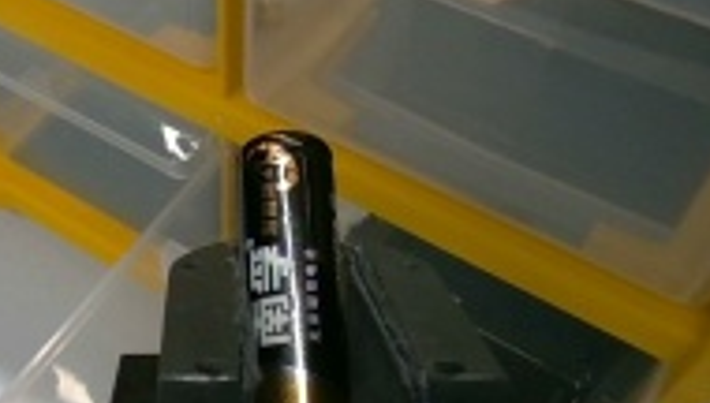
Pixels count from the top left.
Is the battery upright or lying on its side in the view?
Upright in the view

Can you tell how far the battery located at (285, 319) is from the camera? Answer in a sentence.
Seen from the camera, the battery located at (285, 319) lies at a depth of 10.9 cm.

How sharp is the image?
The image is rather blurry and low in resolution.

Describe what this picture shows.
A black cylindrical battery with white lettering is held between dark gripper jaws, in front of clear plastic compartments with yellow frames.

